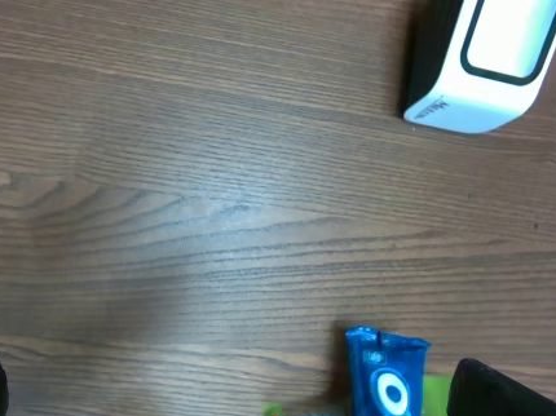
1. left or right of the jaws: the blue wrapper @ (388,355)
Going by the photo, right.
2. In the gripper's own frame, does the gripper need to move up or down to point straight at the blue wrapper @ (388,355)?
Move down.
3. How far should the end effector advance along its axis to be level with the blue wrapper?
The blue wrapper: 18.7 cm.
